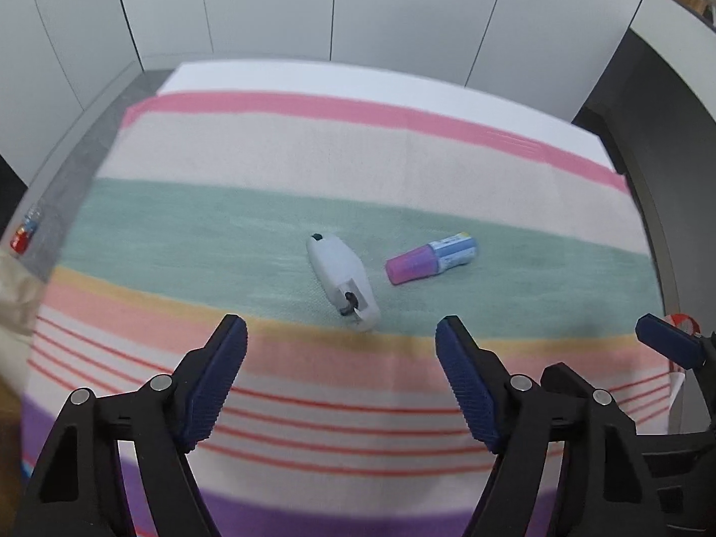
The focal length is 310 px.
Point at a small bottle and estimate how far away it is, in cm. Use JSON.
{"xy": [431, 259], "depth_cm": 17.0}
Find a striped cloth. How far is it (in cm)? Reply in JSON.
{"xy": [341, 443], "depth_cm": 13.5}
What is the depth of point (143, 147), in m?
0.22
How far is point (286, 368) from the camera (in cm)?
15.2
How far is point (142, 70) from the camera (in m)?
1.05
